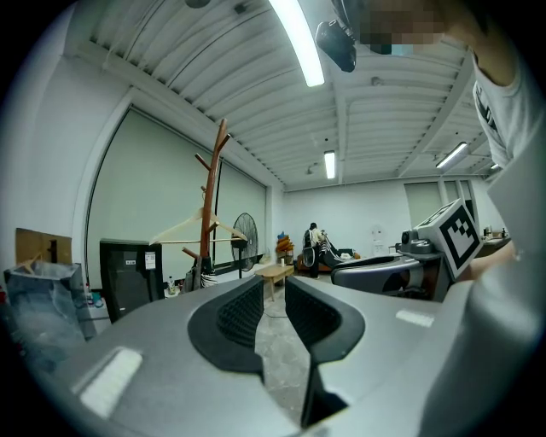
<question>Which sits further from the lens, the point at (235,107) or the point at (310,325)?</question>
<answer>The point at (235,107) lies farther out.</answer>
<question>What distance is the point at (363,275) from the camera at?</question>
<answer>I'd estimate 0.4 ft.</answer>
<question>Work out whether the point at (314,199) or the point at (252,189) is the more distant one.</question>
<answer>The point at (314,199), it's more distant.</answer>
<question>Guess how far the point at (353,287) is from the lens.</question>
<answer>The point at (353,287) sits about 0.4 ft away.</answer>
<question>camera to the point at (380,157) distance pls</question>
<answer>The camera is 7.8 ft from the point at (380,157).</answer>
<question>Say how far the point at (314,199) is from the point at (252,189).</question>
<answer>~6.5 ft</answer>
